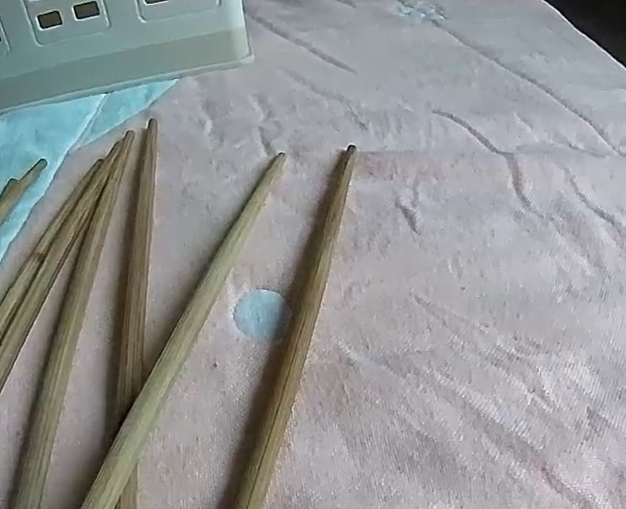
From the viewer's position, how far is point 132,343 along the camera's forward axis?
0.526 ft

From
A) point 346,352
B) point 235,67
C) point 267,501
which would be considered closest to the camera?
point 267,501

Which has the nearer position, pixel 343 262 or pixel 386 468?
pixel 386 468

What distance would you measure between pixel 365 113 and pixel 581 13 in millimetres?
442

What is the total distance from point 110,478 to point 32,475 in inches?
0.97

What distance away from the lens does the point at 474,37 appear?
0.371 metres

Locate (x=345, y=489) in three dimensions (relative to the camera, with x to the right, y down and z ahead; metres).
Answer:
(0.009, 0.056, 0.128)

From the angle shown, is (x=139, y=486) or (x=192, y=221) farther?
(x=192, y=221)

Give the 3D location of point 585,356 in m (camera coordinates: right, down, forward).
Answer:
(0.085, 0.026, 0.160)

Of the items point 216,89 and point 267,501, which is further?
point 216,89

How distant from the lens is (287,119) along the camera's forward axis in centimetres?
26.8

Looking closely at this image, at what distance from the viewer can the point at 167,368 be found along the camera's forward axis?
0.501 feet

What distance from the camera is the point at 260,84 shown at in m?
0.303

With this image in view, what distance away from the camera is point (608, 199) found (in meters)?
0.223

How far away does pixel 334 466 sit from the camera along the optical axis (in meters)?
0.133

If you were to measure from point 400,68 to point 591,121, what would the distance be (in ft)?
0.362

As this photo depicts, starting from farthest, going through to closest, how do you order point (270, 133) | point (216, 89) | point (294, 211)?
1. point (216, 89)
2. point (270, 133)
3. point (294, 211)

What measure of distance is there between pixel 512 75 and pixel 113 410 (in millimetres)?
290

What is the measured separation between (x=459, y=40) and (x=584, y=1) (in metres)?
0.383

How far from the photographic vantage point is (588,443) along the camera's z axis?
136 millimetres

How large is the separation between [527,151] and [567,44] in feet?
0.674

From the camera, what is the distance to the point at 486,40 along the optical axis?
0.368 meters

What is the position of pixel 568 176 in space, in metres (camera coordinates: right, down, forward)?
(0.113, -0.040, 0.234)
